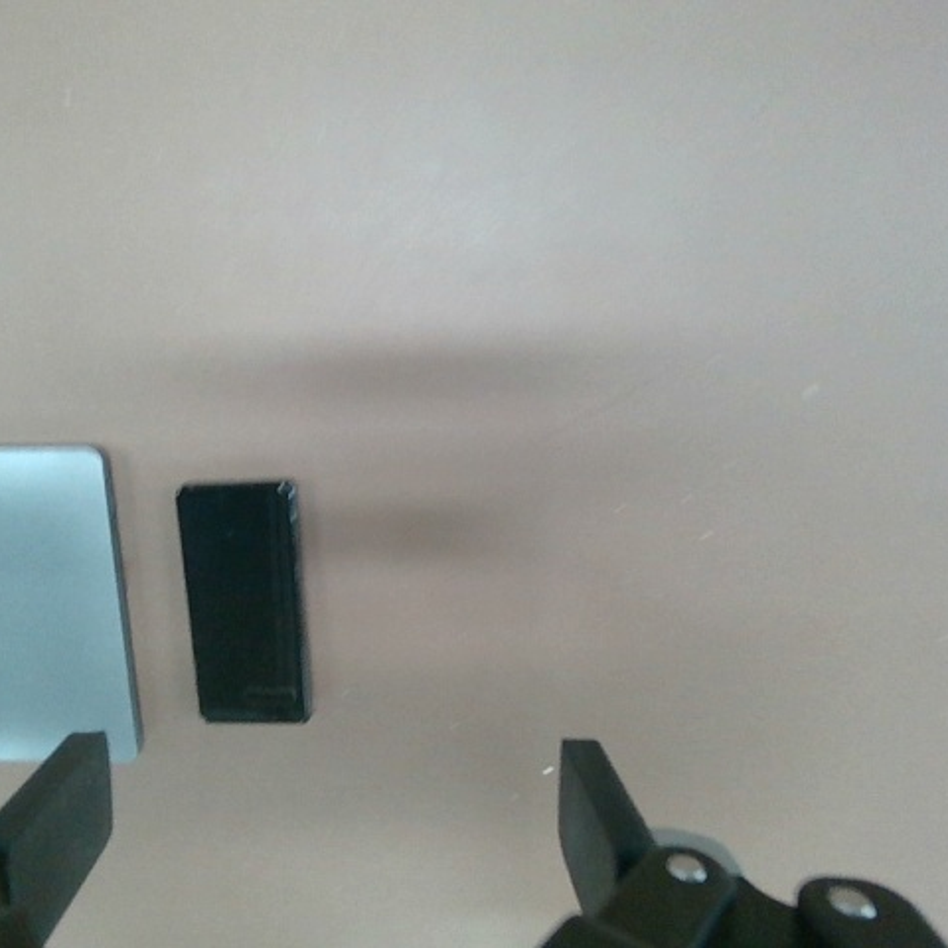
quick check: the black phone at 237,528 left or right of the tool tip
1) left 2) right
1)
